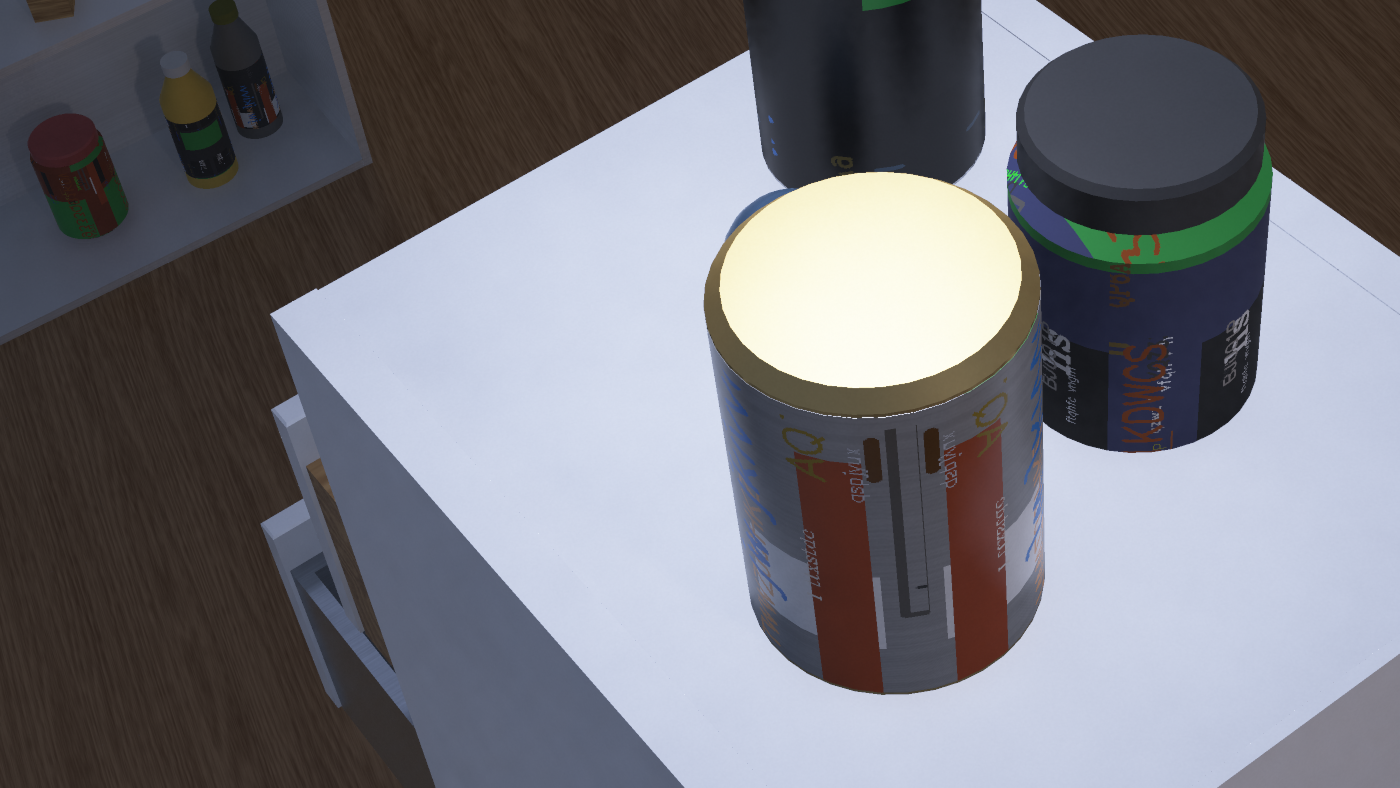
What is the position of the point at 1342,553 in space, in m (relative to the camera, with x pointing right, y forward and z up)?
(0.159, 0.609, -0.039)

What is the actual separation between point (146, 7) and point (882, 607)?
203.9 centimetres

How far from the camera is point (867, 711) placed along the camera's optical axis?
59.3cm

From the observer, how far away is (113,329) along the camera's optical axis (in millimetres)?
2619

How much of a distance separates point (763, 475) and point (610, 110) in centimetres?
224.6

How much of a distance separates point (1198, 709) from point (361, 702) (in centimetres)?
59.1

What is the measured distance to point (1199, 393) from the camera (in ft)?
2.023

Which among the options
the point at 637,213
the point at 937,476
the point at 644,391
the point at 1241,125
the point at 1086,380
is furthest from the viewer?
the point at 637,213

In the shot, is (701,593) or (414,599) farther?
(414,599)

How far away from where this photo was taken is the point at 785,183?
711mm

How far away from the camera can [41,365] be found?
2.595 metres

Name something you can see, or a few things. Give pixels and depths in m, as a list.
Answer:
- jar (1144, 237): 0.579 m

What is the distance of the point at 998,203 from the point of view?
70.5 centimetres

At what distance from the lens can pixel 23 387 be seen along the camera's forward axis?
8.451 feet

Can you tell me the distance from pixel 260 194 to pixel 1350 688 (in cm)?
225.1

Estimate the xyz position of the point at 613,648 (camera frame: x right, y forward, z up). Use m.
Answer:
(-0.022, 0.614, -0.064)

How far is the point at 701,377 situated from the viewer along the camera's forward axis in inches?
26.48

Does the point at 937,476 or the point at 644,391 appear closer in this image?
the point at 937,476
